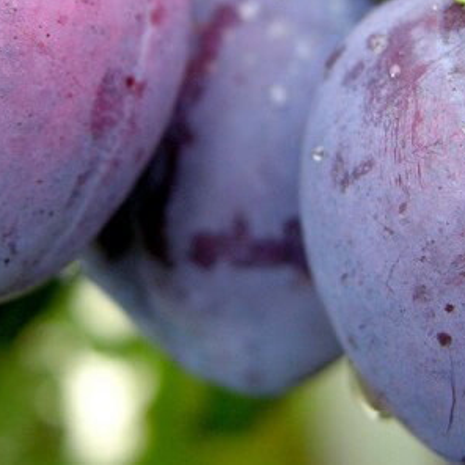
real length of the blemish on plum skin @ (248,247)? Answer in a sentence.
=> I'd guess 1.1 centimetres.
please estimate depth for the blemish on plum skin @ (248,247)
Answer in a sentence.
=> It's 13.8 centimetres away.
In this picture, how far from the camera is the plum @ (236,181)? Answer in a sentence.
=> The camera is 13.8 centimetres from the plum @ (236,181).
